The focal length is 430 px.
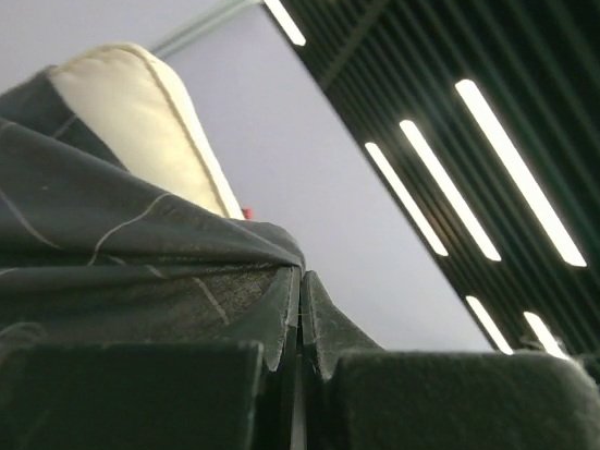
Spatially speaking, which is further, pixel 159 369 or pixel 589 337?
pixel 589 337

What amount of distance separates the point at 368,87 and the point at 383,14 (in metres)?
0.61

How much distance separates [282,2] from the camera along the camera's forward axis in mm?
3147

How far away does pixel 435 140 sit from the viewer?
260.5 centimetres

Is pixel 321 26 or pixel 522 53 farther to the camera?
pixel 321 26

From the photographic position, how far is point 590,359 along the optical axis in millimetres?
2565

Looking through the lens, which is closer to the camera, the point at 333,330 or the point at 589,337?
the point at 333,330

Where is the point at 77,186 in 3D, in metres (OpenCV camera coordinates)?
(-0.094, -0.016, 0.178)

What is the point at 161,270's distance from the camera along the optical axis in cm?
16.1

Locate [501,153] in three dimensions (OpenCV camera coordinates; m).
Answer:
(1.030, -0.368, 2.156)

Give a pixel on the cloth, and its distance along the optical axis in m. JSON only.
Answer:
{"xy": [78, 240], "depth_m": 0.164}

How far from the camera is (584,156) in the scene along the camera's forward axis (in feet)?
5.76

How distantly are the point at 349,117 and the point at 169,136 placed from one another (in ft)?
10.83

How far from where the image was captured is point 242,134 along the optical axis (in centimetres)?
88.6

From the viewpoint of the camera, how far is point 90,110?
20.1 cm

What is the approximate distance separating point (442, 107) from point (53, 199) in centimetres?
243.6

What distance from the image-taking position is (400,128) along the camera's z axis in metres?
2.85

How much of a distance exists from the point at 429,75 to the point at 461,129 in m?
0.34
